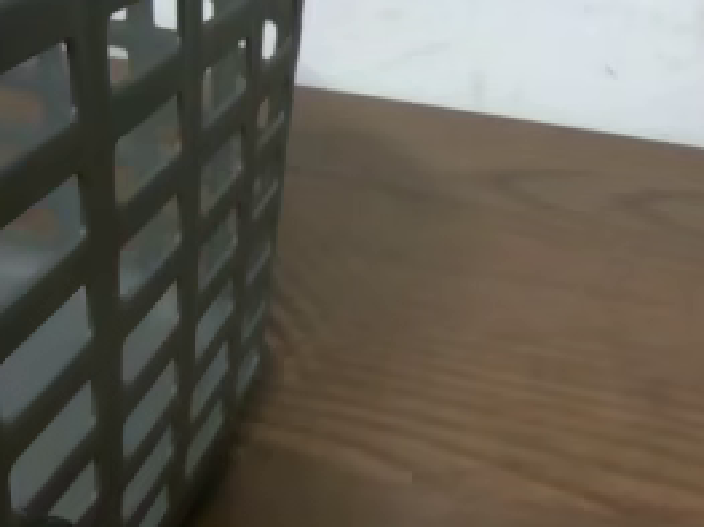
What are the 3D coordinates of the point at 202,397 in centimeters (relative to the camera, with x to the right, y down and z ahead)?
(-4.0, 3.7, 25.4)

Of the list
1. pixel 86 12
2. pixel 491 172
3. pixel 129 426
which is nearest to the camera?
pixel 86 12

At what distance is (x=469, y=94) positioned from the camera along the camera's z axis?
594mm

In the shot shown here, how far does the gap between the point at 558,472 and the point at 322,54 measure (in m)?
0.37

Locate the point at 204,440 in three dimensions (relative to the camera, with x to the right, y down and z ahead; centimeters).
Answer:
(-4.2, 5.2, 26.9)

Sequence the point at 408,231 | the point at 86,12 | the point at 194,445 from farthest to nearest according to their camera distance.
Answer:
the point at 408,231, the point at 194,445, the point at 86,12

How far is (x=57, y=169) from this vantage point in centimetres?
14.7

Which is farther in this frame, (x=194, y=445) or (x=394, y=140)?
(x=394, y=140)

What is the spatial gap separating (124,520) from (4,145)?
0.11m

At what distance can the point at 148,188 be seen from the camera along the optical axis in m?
0.18

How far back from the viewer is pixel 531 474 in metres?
0.32

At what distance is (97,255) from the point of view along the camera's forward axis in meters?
0.17

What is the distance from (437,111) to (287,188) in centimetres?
14.9

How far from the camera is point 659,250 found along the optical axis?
0.46 meters

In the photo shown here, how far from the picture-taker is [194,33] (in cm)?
18.1

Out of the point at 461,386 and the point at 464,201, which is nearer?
the point at 461,386

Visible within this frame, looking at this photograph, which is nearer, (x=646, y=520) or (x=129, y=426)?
(x=129, y=426)

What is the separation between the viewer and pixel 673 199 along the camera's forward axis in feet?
1.66

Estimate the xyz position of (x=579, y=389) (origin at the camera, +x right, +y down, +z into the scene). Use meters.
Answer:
(0.097, 0.054, 0.362)

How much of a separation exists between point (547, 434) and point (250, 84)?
19.2cm

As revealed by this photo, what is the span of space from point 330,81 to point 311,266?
22.3 centimetres

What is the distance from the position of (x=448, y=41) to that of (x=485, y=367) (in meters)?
0.28

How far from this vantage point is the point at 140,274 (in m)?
0.19
